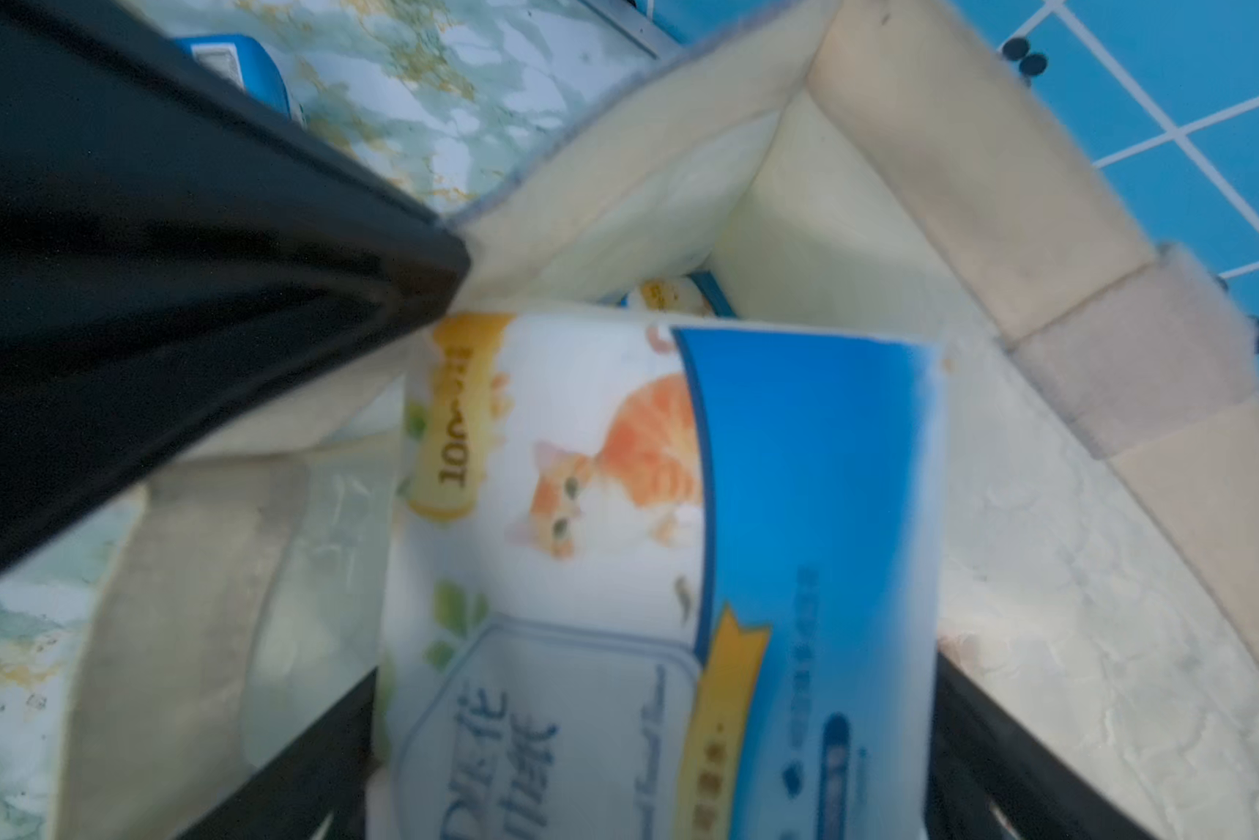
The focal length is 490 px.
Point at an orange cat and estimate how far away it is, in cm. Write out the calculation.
Position in the image: (614, 499)
Opposite edges: (540, 474), (698, 457)
Size in pixels = √((698 - 540)² + (474 - 457)²) = 159 px
Real size ≈ 2.5 cm
Distance from the camera = focal length × real size / size in pixels = 490 × 2.5 / 159 = 7.7 cm
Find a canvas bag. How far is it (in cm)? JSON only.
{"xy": [833, 157], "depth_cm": 12.6}
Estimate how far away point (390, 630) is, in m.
0.08
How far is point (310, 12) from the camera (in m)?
0.33
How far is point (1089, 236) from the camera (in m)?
0.10
